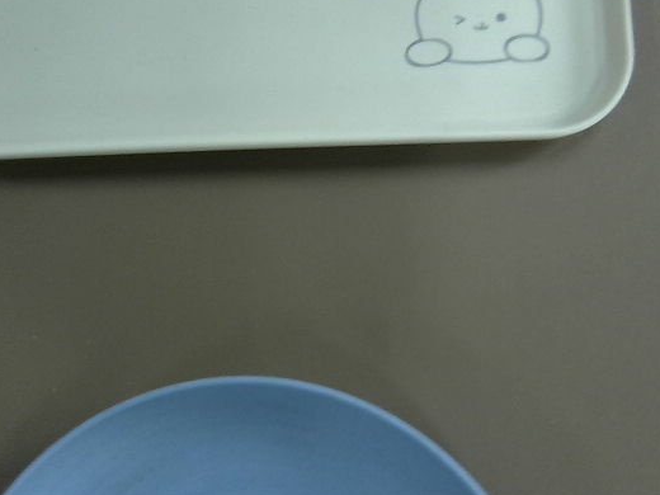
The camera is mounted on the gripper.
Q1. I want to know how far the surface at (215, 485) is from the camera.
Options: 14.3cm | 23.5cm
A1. 23.5cm

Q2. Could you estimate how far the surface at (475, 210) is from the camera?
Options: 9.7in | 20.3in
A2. 9.7in

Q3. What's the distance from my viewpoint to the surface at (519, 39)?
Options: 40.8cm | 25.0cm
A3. 25.0cm

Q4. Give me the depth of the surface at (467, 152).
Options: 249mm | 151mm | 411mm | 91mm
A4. 249mm

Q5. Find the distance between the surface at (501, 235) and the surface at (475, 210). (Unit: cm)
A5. 1.5cm.

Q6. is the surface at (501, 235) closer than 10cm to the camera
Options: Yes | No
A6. No

